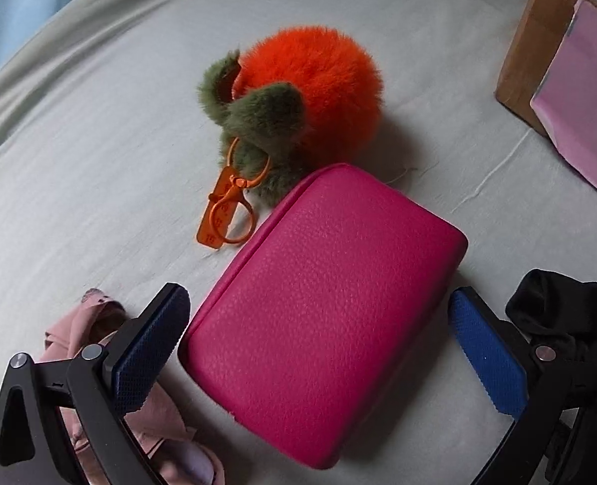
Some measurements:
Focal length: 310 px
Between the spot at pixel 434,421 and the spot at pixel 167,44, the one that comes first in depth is the spot at pixel 434,421.
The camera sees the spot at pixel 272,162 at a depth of 107 millimeters.
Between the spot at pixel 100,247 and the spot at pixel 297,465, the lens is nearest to the spot at pixel 297,465.
